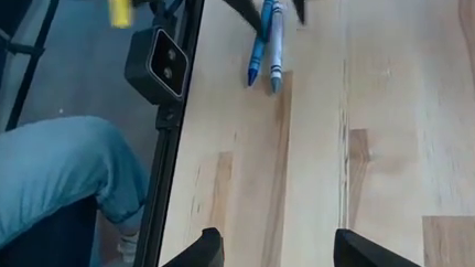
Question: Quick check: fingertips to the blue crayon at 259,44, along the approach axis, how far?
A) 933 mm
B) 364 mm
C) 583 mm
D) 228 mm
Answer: D

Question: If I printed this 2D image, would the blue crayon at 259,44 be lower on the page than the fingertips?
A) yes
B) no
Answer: B

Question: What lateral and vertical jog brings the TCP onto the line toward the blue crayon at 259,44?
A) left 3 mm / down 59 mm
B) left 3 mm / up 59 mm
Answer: B

